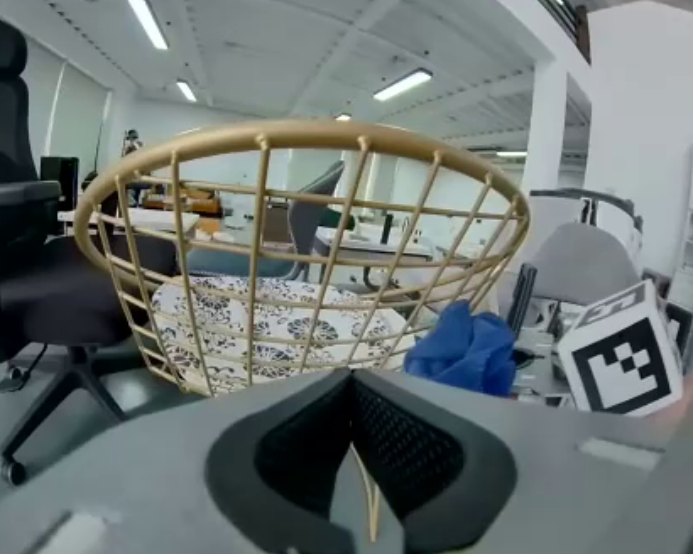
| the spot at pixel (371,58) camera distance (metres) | 2.54 |
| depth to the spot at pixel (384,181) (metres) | 4.45 |
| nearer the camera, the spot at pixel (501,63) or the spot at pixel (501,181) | spot at pixel (501,181) |
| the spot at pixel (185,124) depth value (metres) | 4.27 |
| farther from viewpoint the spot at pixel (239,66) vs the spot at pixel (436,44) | spot at pixel (239,66) |
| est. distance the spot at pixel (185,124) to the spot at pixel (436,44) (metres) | 5.00 |
